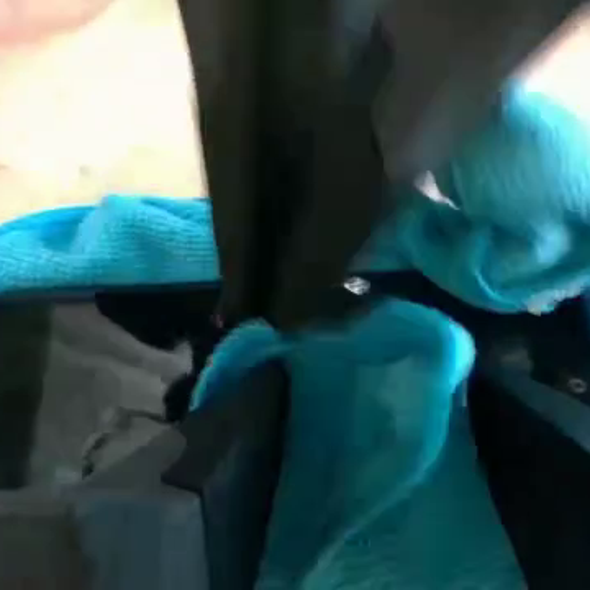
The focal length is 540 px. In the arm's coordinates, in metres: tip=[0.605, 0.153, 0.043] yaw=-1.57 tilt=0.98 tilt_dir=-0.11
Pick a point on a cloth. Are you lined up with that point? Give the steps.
Cloth: pixel (546, 231)
Where the gripper would land if lowered vertically: (361, 444)
Gap right in the image ≈ 0.025 m
Gap up in the image ≈ 0.020 m
Image right, in the arm's axes = (cos(yaw), sin(yaw)) = (cos(-1.57), sin(-1.57)) = (0.001, -1.000)
Image up, in the arm's axes = (-sin(yaw), cos(yaw)) = (1.000, 0.001)
Move = gap right × image right + gap up × image up = 0.025 × (0.001, -1.000) + 0.020 × (1.000, 0.001) = (0.020, -0.025) m
New position = tip + move = (0.605, 0.153) + (0.020, -0.025) = (0.625, 0.128) m
Distance to move = √(0.020² + (-0.025)²) = 0.032 m
Lined up (within 0.02 m)? 0.032 ≥ 0.02, so no
